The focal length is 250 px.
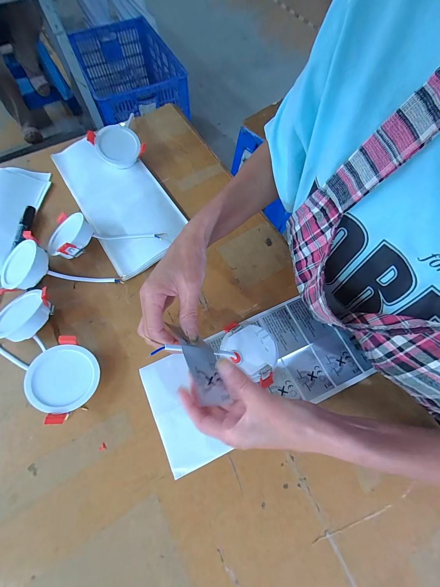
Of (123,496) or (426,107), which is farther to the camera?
(123,496)

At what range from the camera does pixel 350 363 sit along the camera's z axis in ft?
1.042

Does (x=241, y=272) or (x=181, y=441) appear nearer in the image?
(x=181, y=441)

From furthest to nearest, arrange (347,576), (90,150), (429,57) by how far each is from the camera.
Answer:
(90,150) > (347,576) > (429,57)

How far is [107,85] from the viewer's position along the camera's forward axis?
1.735m

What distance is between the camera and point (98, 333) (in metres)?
0.337

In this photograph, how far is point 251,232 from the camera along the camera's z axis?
40.3 cm

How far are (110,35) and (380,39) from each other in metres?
2.278

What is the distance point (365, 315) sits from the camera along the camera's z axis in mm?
210

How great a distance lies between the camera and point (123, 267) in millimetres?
368

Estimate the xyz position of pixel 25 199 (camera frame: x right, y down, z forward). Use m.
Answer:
(-0.320, -0.155, 0.413)

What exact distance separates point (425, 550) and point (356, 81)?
41.8cm

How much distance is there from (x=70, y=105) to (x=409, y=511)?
2.683 metres

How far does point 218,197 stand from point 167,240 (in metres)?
0.113

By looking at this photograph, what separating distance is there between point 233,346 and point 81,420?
199 mm

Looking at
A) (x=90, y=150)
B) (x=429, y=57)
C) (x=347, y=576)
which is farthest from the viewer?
(x=90, y=150)

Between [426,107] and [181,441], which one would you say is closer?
[426,107]

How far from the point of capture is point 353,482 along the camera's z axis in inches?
10.79

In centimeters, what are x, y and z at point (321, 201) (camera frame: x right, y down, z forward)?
(8.2, -7.4, 20.2)

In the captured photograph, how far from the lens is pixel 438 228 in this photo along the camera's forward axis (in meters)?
0.160

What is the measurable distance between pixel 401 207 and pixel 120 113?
65.21 inches

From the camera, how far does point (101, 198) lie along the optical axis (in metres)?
0.427

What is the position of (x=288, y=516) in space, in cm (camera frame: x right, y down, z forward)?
(7.1, 23.2, 26.0)
